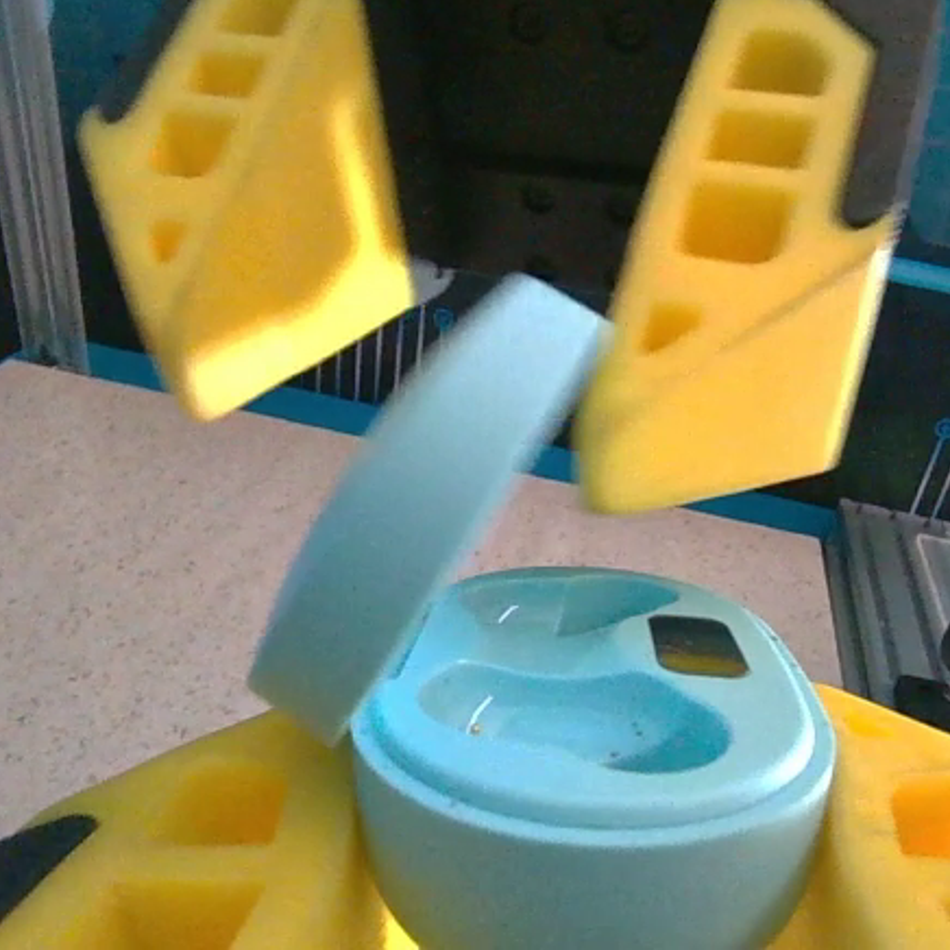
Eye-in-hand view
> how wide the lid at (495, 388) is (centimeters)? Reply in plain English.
The width across the lid at (495, 388) works out to 1.0 centimeters.
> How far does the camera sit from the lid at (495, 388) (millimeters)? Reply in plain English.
In this image, the depth of the lid at (495, 388) is roughly 63 millimeters.
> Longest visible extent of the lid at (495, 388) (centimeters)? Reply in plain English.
The actual length of the lid at (495, 388) is close to 3.9 centimeters.
